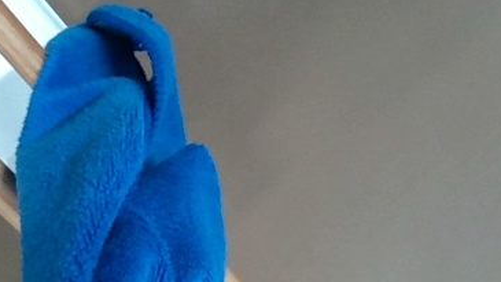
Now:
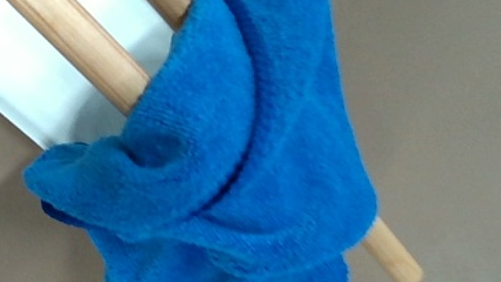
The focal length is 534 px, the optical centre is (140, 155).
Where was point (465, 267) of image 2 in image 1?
out of view
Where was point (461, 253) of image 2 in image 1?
[340, 275]
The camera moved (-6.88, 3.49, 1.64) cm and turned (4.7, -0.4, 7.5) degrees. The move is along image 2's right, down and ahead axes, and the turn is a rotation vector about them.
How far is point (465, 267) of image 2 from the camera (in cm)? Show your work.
In image 1: out of view, so can't triangulate
Depth ≈ 41.6 cm
